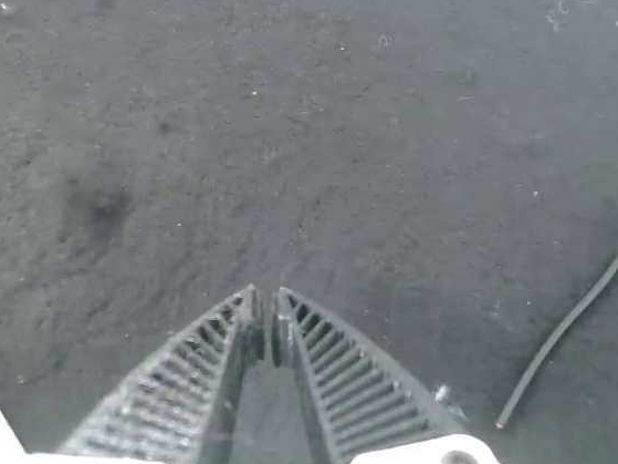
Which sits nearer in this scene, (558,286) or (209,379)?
(209,379)

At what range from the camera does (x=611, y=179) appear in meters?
0.20

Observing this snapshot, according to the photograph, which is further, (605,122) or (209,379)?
(605,122)

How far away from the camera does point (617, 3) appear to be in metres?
0.24

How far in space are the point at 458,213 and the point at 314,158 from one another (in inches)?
2.40

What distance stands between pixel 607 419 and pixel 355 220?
4.18 inches

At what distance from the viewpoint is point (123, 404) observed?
0.09m

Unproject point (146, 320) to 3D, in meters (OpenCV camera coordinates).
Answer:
(-0.057, 0.031, 0.177)

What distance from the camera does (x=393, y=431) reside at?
85 millimetres

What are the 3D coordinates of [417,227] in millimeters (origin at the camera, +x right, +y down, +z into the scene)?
(41, -2, 192)

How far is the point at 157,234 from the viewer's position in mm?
192

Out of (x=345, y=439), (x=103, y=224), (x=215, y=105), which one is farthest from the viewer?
(x=215, y=105)

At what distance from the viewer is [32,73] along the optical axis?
0.23 m

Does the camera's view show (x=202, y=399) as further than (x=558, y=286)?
No

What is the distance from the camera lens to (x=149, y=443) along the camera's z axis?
8.2 centimetres

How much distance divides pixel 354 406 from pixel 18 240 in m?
0.16

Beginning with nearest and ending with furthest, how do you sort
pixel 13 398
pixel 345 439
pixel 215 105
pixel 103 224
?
pixel 345 439 < pixel 13 398 < pixel 103 224 < pixel 215 105

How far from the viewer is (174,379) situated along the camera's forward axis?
9.5cm

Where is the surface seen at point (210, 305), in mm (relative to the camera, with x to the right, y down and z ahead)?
(-35, 26, 179)

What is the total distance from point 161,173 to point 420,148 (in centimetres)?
10.6

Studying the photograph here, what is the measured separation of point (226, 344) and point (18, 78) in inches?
7.36

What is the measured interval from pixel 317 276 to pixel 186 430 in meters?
0.10

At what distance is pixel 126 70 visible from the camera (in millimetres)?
227
